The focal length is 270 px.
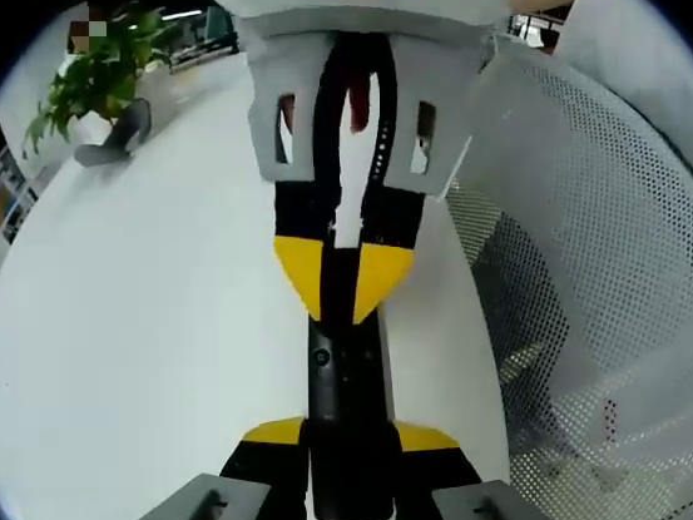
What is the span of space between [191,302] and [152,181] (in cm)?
21.7

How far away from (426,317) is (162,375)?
0.174 metres

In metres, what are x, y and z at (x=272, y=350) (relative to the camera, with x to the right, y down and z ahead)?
(-0.043, 0.051, 0.141)

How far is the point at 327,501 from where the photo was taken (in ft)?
0.257

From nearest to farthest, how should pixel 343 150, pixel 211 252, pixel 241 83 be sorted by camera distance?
pixel 211 252
pixel 343 150
pixel 241 83

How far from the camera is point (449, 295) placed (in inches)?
6.27

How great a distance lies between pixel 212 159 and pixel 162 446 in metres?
0.286

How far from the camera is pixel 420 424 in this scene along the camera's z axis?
0.377 feet

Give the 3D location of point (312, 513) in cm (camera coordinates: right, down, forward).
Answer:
(-1.7, 11.5, 7.9)

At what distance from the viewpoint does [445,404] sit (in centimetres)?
12.0

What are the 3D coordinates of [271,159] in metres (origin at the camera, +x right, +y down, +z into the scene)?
(-0.028, -0.038, 0.092)

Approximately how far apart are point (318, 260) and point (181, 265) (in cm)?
13.8

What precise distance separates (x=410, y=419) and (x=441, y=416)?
0.018m

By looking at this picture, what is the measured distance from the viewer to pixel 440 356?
5.38 inches

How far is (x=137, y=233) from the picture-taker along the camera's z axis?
20.6cm

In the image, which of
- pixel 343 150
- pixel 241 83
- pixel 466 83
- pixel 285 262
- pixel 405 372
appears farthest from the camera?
pixel 241 83

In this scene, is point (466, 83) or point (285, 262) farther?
point (285, 262)

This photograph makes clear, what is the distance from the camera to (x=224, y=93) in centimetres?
44.6

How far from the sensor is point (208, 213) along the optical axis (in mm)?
211

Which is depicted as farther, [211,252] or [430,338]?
[211,252]

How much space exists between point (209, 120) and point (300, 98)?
0.380 m

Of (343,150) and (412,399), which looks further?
(343,150)

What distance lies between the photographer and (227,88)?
47.3 cm
